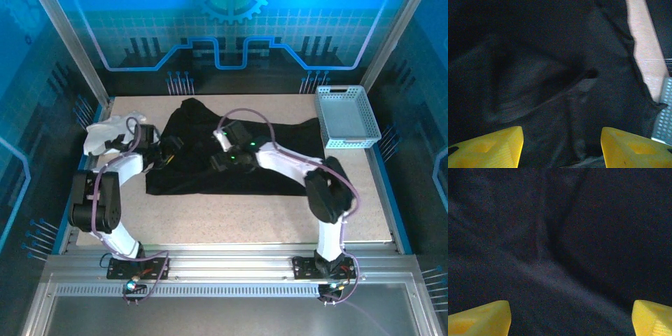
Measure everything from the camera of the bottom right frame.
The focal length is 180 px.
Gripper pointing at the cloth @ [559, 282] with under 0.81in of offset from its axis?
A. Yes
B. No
B. No
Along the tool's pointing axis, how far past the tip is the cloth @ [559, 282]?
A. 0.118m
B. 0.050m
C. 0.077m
C. 0.077m
